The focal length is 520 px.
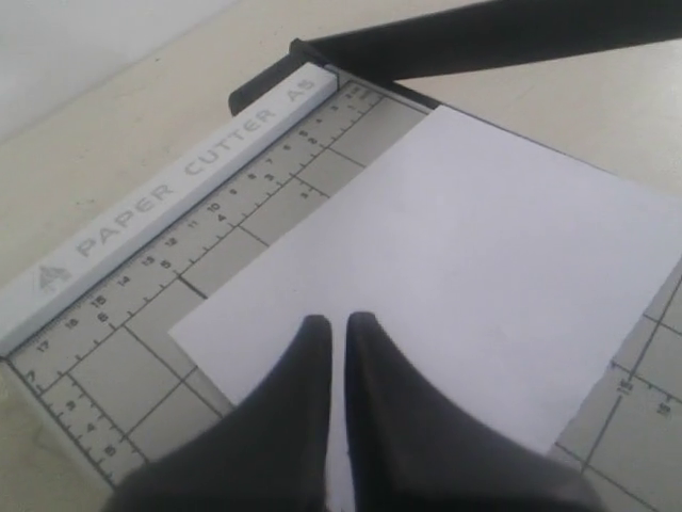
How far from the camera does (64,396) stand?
0.498 feet

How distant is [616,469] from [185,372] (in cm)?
11.8

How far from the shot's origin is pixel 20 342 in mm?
162

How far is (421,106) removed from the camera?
0.227 metres

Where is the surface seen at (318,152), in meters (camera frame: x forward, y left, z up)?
(0.216, 0.009, 0.033)

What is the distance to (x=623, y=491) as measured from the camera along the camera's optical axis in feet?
0.432

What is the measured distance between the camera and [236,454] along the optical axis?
2.38 inches

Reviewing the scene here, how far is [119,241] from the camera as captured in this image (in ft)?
0.597

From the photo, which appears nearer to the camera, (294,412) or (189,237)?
(294,412)

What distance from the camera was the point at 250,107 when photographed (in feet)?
0.735

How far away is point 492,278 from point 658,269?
5.1 centimetres

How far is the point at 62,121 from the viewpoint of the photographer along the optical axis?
296mm

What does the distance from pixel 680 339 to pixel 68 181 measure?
0.270 m

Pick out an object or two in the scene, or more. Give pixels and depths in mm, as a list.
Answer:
- paper (469, 236): 174 mm

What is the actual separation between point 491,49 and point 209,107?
0.565ft

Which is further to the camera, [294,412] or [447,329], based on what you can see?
[447,329]

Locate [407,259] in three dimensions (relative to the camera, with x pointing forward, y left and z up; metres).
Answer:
(0.170, -0.022, -0.009)

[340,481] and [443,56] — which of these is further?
[443,56]
